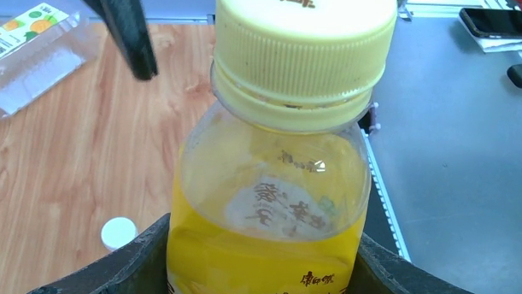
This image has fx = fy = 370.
Which vertical line of a 3x3 composition grid lies closer to the white cap located at (x=120, y=228): left or right?
Left
If you average the pixel positions of the white cap located at (x=120, y=228) and the yellow cap located at (x=306, y=21), is the result to the left or right of the white cap located at (x=120, y=228)?
Right
If the items were listed from top to bottom as they appear in the image, would the yellow bottle located at (x=273, y=174) come after the white cap located at (x=120, y=228)?
No
